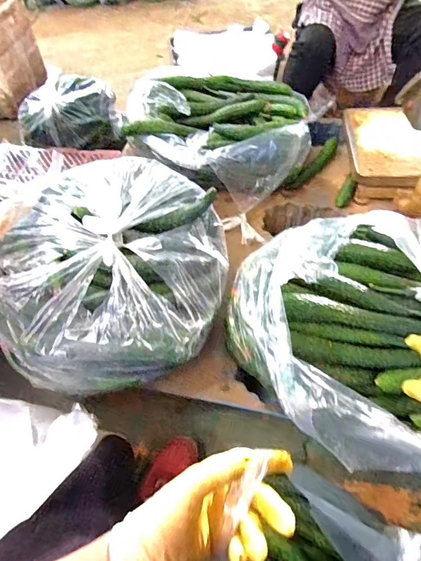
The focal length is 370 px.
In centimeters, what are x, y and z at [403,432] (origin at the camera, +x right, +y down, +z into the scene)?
(26.1, 20.5, 49.9)

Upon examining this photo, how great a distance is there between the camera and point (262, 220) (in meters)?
0.995

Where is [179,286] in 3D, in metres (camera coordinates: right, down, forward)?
(-0.053, 0.010, 0.644)

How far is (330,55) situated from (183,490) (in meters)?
1.306

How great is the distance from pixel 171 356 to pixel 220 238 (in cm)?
27.2

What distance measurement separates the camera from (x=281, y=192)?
1.050 metres

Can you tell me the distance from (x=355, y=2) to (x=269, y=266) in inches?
43.44

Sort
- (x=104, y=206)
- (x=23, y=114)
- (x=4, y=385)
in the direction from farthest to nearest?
(x=23, y=114) > (x=4, y=385) > (x=104, y=206)

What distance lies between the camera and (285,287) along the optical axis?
0.620 metres

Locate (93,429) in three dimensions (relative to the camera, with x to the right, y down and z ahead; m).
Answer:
(-0.193, 0.244, 0.606)

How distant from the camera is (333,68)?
1197 millimetres

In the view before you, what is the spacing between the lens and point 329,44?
3.773ft

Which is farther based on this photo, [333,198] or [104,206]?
[333,198]

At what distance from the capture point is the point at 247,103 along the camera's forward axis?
1025 mm

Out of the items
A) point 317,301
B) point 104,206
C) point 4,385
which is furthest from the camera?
point 4,385

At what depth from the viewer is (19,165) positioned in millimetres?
1196

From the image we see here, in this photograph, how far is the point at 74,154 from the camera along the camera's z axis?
1229 mm

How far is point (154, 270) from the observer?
2.098 feet

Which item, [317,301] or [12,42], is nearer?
[317,301]

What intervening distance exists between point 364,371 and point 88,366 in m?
0.449

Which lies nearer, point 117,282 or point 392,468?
point 392,468

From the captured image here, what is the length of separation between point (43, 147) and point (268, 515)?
52.24 inches

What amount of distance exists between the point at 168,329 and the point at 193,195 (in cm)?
28.4
